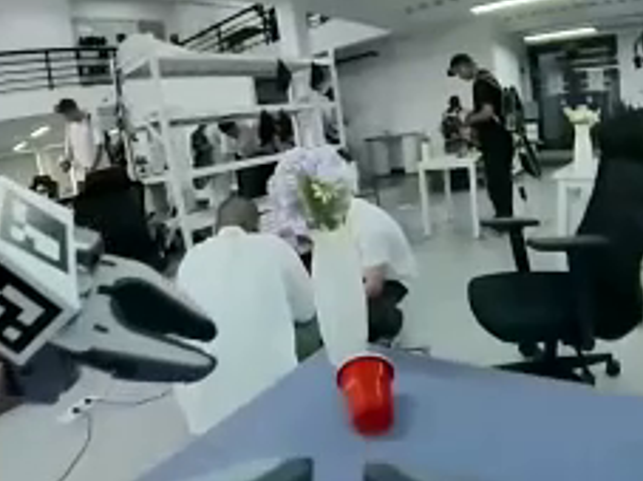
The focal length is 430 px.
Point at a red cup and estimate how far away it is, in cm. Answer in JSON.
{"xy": [361, 377], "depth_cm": 49.6}
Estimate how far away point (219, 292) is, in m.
1.404
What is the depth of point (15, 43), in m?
5.353
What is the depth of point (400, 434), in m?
0.474
